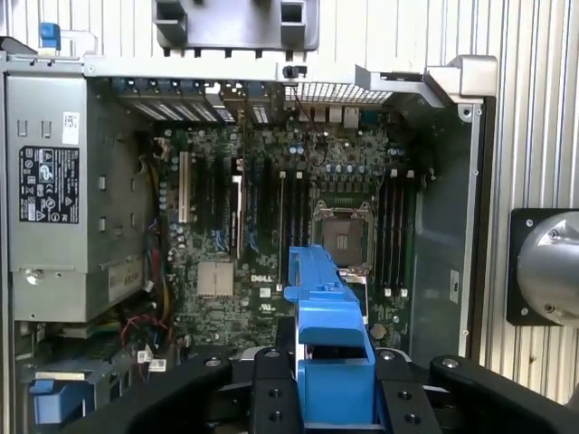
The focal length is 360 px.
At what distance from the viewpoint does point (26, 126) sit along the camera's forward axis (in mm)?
298

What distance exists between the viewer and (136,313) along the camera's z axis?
42.6cm

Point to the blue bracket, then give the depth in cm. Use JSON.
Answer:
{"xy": [327, 335], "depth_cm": 11.1}

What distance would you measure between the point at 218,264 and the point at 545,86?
1.593ft

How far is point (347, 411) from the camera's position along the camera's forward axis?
10.3cm

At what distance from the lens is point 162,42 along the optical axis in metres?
0.450

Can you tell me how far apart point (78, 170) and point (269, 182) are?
214 mm

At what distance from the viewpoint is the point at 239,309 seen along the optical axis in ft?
1.519

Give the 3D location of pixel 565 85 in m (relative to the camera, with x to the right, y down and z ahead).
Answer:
(0.364, -0.180, 0.466)

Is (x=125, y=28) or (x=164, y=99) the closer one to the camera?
(x=164, y=99)

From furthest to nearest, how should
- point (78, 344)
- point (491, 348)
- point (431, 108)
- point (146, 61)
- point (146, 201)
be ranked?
point (491, 348) > point (146, 201) > point (78, 344) > point (431, 108) > point (146, 61)

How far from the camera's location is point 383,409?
9.2 centimetres

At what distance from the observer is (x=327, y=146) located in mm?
445

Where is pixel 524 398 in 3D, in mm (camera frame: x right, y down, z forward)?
(61, 45, 91)

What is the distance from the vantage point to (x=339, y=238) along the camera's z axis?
45.5cm

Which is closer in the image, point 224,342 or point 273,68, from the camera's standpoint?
point 273,68

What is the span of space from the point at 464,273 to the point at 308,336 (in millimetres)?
258

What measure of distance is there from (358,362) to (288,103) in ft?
1.142
